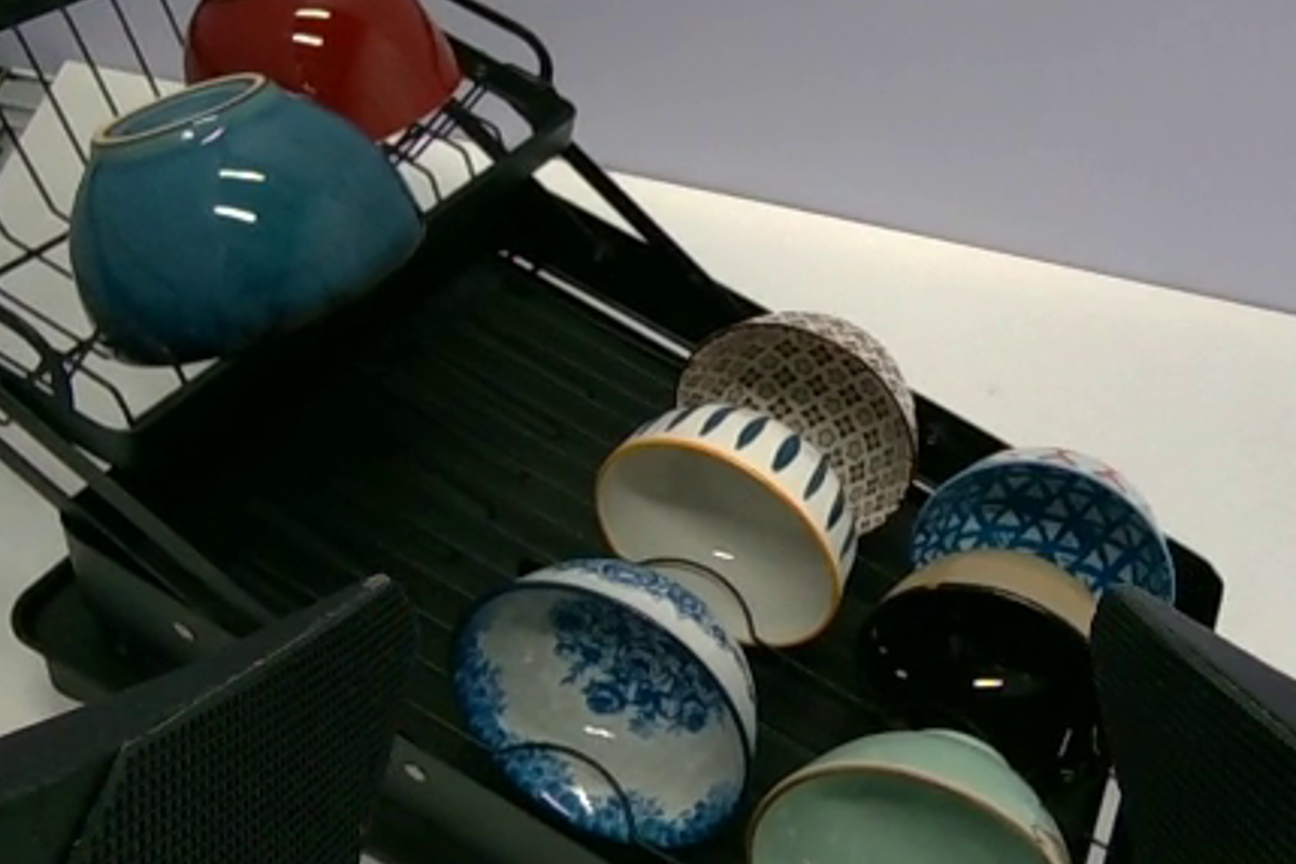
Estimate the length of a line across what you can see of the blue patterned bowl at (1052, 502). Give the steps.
Actual span ≈ 10.1 cm
Edge pixels: (927, 498), (1160, 533)
Span in pixels = √((1160 - 927)² + (533 - 498)²) = 236 px
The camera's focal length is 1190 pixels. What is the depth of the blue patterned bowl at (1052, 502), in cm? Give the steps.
Depth = focal length × actual span / span in pixels = 1190 × 10.1 / 236 = 50.9 cm
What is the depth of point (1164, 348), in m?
0.841
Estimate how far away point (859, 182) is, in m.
0.795
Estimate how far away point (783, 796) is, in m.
0.411
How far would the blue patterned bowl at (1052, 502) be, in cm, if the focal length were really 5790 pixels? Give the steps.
Depth = focal length × actual span / span in pixels = 5790 × 10.1 / 236 = 247.8 cm
